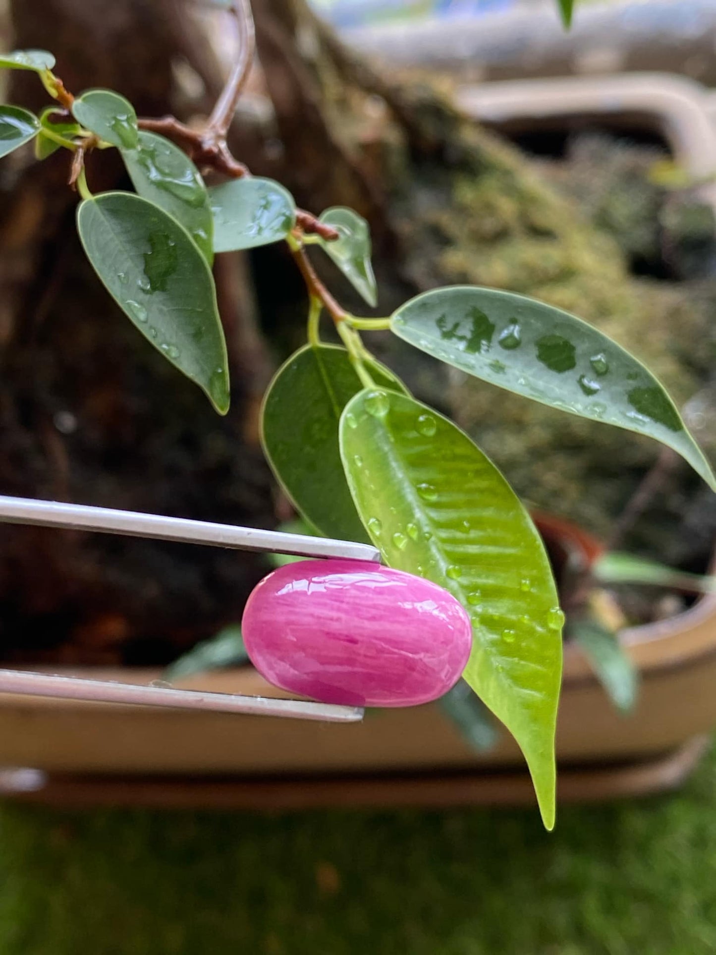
If I'm looking through this camera, how far away is the green leaf @ 466,558 (millimetres)? A rough figure will do. Write numbers in words. Answer: Eighty millimetres
Give me the width of the glossy pink stone, please. In millimetres, please. A rough figure will do. Write numbers in words. Answer: Eleven millimetres
Determine the length of the glossy pink stone. In millimetres, please. A rough figure will do. Write numbers in words. Answer: Seventeen millimetres
How long is the green leaf @ 466,558 physically (millimetres)? A rough figure will do. Write numbers in words. Answer: Forty millimetres
